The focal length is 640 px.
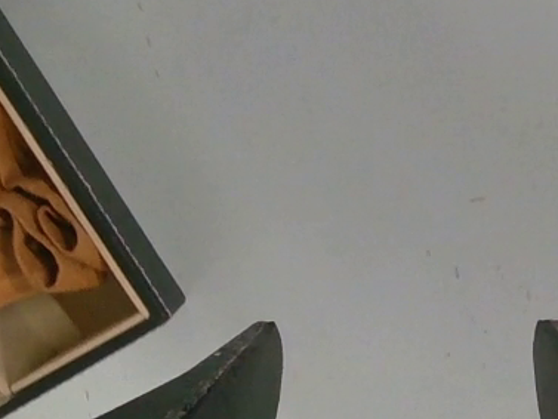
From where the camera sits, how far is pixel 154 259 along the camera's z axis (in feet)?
0.980

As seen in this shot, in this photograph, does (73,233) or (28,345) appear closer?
(73,233)

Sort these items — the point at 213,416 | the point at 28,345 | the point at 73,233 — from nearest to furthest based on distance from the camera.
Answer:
the point at 213,416 < the point at 73,233 < the point at 28,345

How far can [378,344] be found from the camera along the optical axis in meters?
0.308

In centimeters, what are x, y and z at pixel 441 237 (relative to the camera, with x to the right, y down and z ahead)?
(8.0, 1.4, 30.7)

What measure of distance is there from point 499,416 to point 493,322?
51mm

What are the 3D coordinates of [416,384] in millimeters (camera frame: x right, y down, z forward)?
(69, 88, 308)

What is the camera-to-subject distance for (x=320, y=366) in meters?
0.309

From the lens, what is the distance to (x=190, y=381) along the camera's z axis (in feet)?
0.362

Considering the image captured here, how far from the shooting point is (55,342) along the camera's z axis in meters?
0.301

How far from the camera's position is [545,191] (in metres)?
0.306

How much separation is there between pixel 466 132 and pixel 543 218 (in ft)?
0.195

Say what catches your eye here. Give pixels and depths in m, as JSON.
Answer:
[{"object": "wooden box", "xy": [70, 160], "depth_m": 0.262}]

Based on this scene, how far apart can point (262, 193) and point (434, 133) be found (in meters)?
0.087

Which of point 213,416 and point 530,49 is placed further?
point 530,49

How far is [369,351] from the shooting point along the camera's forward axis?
30.8cm

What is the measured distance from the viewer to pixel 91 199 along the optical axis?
0.261m

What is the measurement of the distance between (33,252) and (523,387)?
23.2 cm
